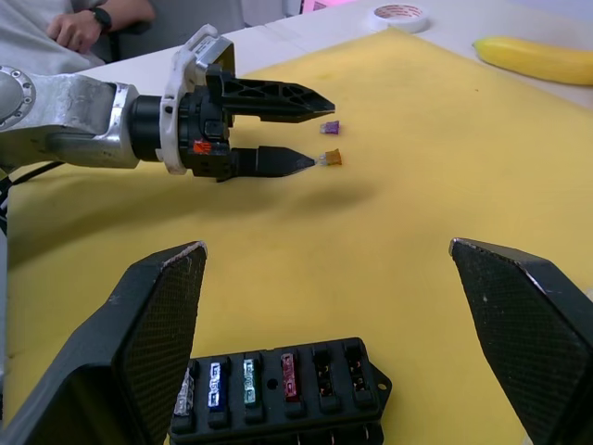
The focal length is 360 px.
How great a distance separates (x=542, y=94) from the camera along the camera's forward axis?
0.408m

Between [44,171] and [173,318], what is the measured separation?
1.148 ft

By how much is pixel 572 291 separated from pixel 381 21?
0.653 metres

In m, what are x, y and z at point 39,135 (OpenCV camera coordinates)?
(-0.182, -0.060, 0.257)

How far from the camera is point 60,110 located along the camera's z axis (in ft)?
0.822

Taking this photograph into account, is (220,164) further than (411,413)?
Yes

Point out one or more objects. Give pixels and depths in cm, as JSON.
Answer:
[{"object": "fuse box", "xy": [283, 394], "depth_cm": 16.9}]

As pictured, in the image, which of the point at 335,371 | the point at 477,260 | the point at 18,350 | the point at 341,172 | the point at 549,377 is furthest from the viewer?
the point at 341,172

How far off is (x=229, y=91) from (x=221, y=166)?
5.4 centimetres

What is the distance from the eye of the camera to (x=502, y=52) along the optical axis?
0.476 meters

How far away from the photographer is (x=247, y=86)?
0.847 feet

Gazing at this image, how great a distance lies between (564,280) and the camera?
0.070m

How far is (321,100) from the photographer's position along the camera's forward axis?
0.269 meters

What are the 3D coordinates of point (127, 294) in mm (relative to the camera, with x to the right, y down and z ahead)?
(-32, 14, 69)

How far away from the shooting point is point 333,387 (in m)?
0.170

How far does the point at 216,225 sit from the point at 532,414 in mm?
231

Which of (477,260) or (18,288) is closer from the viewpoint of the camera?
(477,260)

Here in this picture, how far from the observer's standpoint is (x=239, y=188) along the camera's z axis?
30.3 centimetres
